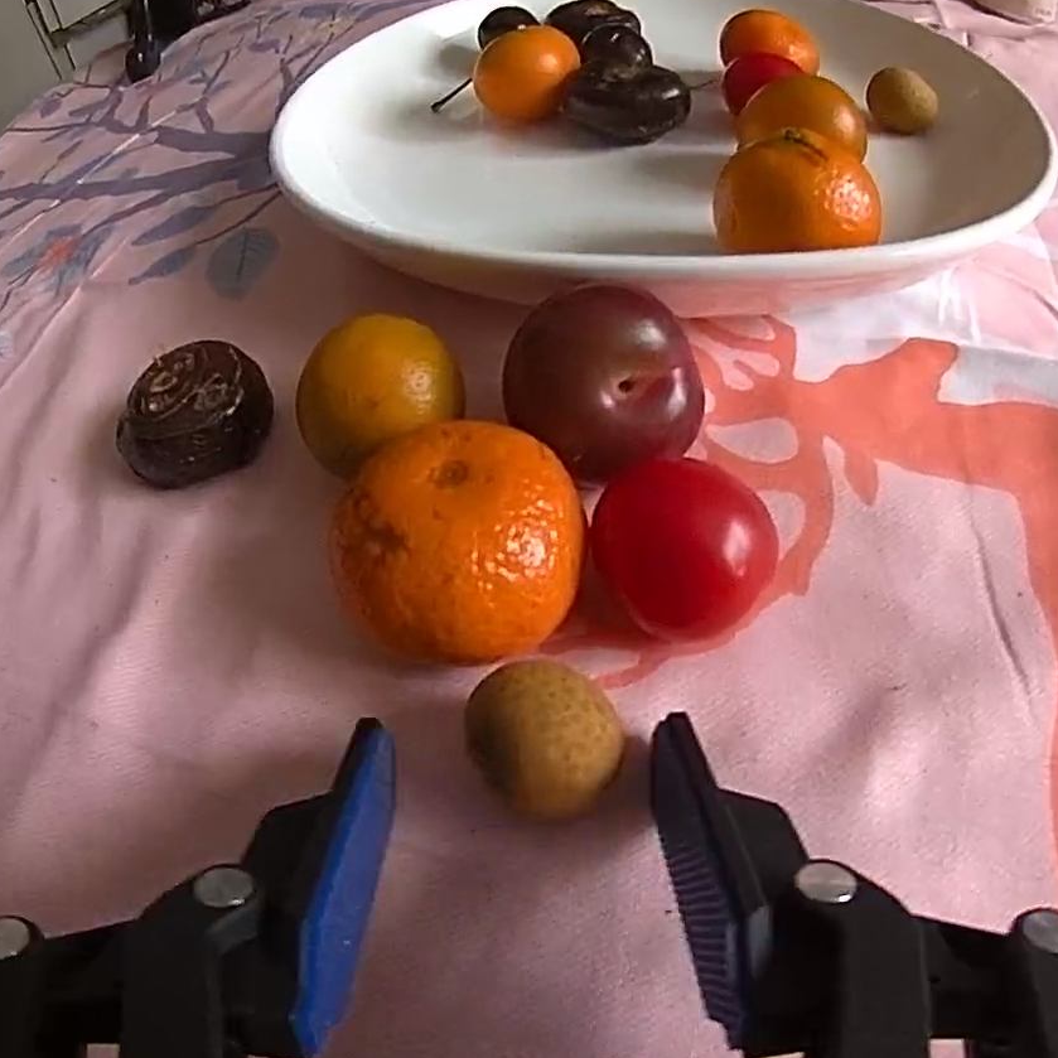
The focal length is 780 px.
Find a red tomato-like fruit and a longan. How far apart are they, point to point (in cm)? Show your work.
Red tomato-like fruit: pixel (684, 547), depth ≈ 12.2 cm
Longan: pixel (544, 735), depth ≈ 11.0 cm
Gap in the image plane ≈ 3.5 cm
Depth gap = 12.2 - 11.0 = 1.2 cm
Straight-line distance = √(gap in the image plane² + depth gap²) = √(3.5² + 1.2²) = 3.7 cm
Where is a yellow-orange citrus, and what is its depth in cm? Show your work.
Position in the image: (380, 394)
Edge pixels: (298, 425), (445, 345)
Size in the image = √((445 - 298)² + (425 - 345)²) = 167 px
Actual size ≈ 3.4 cm
Distance = focal length × actual size / size in the image = 780 × 3.4 / 167 = 15.9 cm
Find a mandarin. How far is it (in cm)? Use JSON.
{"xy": [455, 541], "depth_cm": 11.8}
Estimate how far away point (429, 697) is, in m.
0.137
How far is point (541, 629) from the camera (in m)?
0.125
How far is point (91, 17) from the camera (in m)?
1.084
